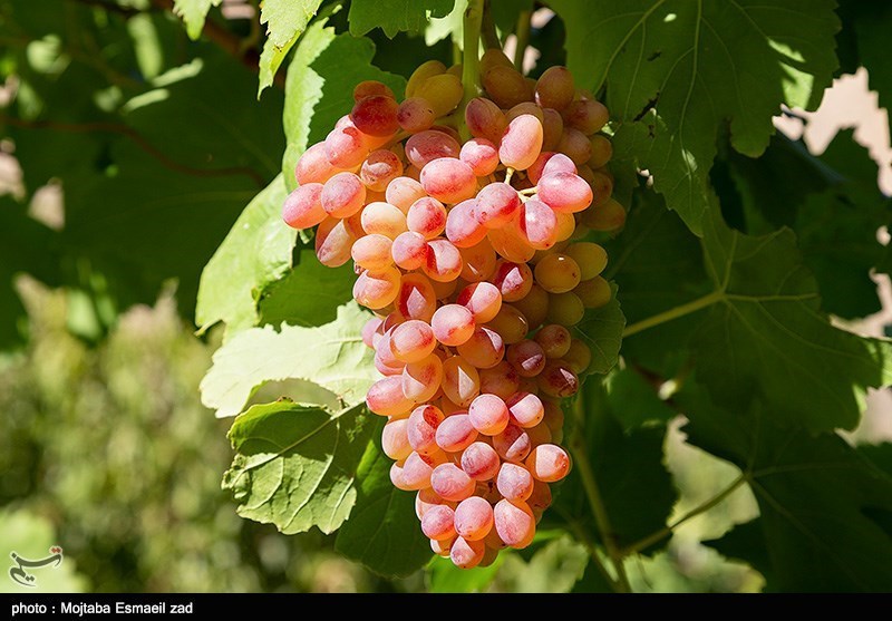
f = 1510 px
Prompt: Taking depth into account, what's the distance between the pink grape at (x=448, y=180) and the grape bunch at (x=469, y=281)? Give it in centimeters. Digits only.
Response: 3.8

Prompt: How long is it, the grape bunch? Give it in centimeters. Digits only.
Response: 17.3

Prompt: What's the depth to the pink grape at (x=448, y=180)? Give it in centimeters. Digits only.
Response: 51.8

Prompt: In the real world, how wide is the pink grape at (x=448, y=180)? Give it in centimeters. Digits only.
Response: 1.5

